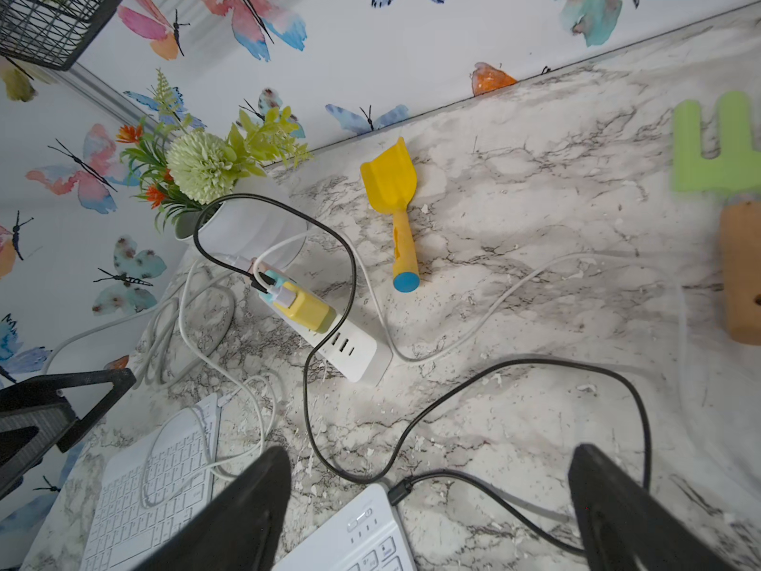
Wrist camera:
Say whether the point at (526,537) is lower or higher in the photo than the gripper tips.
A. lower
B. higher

A. lower

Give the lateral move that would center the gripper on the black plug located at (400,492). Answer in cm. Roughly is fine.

2 cm to the left

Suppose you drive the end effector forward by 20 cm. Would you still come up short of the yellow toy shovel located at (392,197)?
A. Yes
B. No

A. Yes

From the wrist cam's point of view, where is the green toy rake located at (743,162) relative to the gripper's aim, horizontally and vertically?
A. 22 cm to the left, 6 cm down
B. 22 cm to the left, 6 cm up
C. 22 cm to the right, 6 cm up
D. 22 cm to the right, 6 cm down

C. 22 cm to the right, 6 cm up

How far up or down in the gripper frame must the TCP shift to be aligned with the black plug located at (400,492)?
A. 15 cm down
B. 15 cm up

A. 15 cm down

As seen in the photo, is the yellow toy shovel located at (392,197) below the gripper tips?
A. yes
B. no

B. no

